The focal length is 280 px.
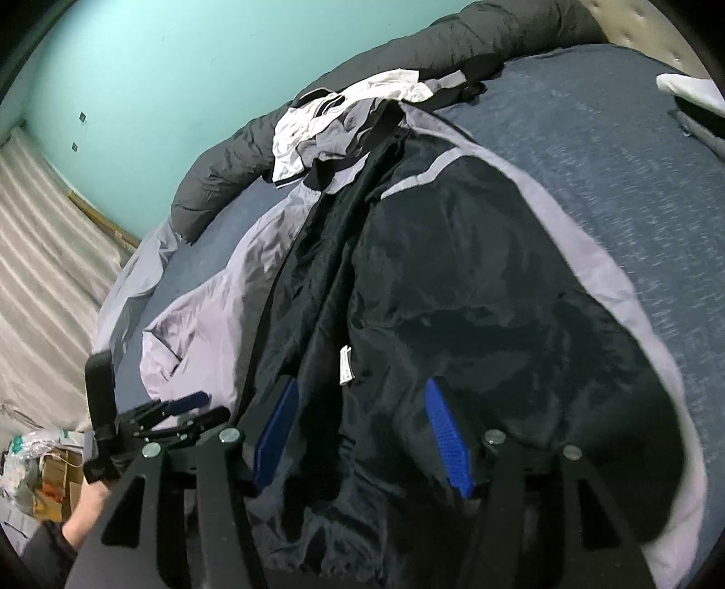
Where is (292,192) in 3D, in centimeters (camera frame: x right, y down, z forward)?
(-12.8, -21.6, 45.8)

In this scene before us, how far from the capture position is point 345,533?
143mm

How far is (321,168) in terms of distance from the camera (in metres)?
0.476

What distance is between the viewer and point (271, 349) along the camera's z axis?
0.281m

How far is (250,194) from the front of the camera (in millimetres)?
820

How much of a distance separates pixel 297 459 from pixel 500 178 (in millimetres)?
283

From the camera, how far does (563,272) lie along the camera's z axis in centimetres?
16.1

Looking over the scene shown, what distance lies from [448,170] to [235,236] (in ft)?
1.944

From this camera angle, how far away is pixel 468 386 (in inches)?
5.20

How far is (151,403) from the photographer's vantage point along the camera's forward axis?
253 millimetres

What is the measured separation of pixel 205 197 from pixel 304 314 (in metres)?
0.921

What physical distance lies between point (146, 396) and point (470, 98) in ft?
3.197

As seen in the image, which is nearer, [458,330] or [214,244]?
[458,330]

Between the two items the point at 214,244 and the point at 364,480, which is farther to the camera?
the point at 214,244

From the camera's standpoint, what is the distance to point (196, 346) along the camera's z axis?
35.8 cm

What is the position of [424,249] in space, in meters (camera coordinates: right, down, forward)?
(0.049, -0.050, 0.216)

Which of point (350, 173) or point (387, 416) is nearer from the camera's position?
point (387, 416)

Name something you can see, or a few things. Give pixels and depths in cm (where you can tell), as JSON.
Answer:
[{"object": "striped curtain", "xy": [41, 254]}, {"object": "small white label", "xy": [345, 365], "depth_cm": 21.6}]
